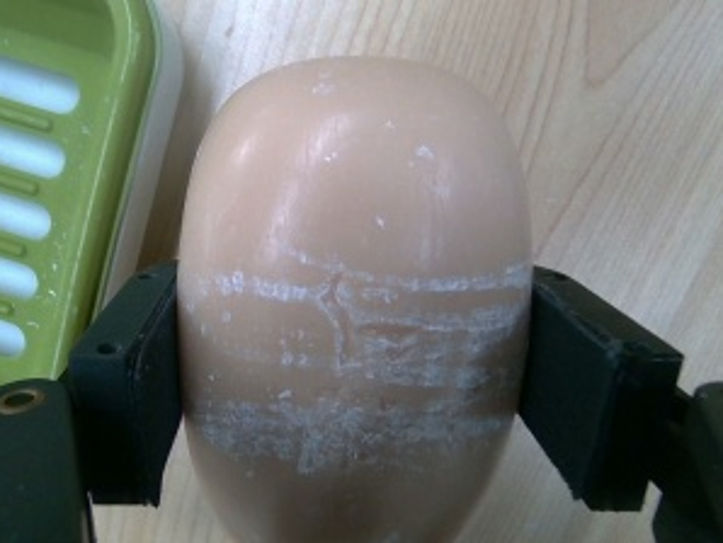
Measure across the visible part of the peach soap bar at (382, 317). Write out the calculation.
True size: about 5.1 cm
Endpoints: (180, 317), (527, 317)
Size in pixels = 527 - 180 = 347 px
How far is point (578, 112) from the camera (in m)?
0.139
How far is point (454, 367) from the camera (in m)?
0.072
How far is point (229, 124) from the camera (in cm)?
7.6
